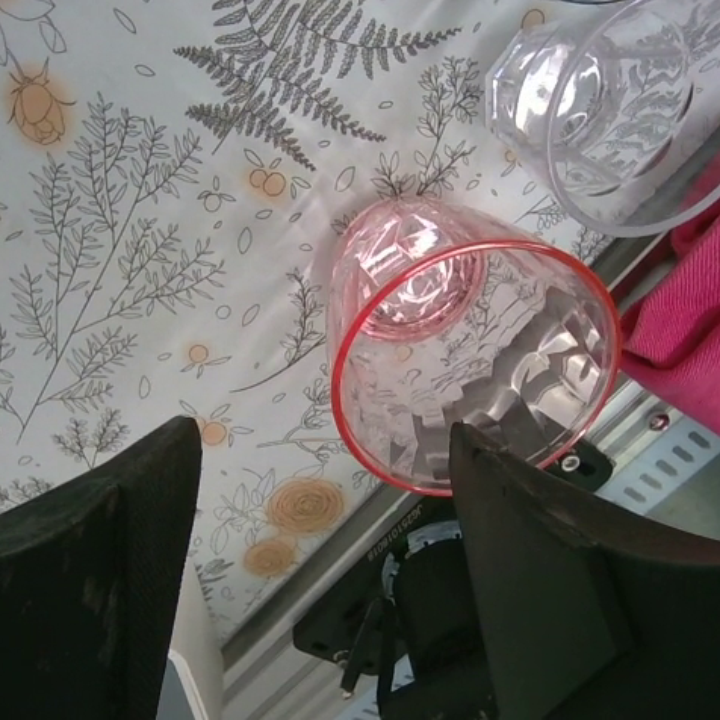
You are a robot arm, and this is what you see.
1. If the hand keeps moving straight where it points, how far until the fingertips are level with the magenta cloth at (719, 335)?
0.075 metres
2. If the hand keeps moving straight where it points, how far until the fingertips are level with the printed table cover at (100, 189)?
0.104 metres
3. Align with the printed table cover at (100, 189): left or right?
left
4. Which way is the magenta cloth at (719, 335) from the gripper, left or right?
right
